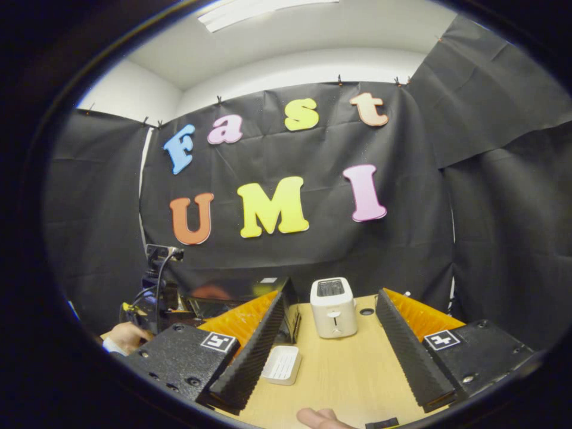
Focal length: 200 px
the toaster at pixel (332, 307) camera range (centimetres):
45.6
range to the spot at (313, 98) (centimetres):
93.8
the spot at (257, 229) distance from viewpoint (centimetres):
93.2
lens-to-spot at (282, 213) distance (centimetres):
92.0
closer to camera (the spot at (162, 232) vs the spot at (434, 229)):
spot at (434, 229)
direct distance the spot at (257, 229)–the spot at (162, 232) (centimetres):
59.9
point-to-point distance the spot at (282, 213)–the toaster at pixel (332, 307) (centimetres):
56.4
the spot at (298, 137) z-depth (centimetres):
93.5
